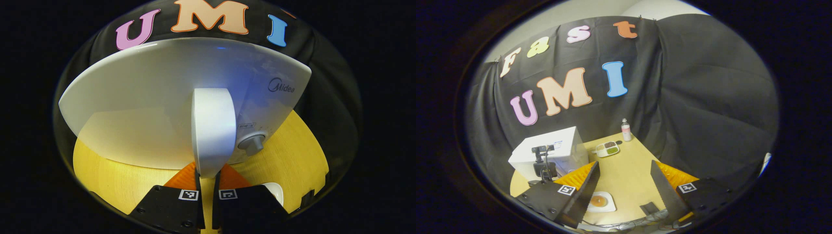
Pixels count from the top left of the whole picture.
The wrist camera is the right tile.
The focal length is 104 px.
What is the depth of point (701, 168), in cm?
61.6
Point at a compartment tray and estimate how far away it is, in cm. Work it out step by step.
Location: (608, 148)
Edges: (595, 153), (618, 146)
Apparent size = √((618 - 595)² + (153 - 146)²) = 24 px
True size ≈ 17.2 cm
Distance from the camera = focal length × true size / apparent size = 104 × 17.2 / 24 = 74.5 cm
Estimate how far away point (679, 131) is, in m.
0.82
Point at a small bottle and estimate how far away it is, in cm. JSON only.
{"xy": [626, 129], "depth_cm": 73.2}
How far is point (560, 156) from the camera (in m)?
0.32
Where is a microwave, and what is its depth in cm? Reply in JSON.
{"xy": [559, 150], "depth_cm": 35.6}
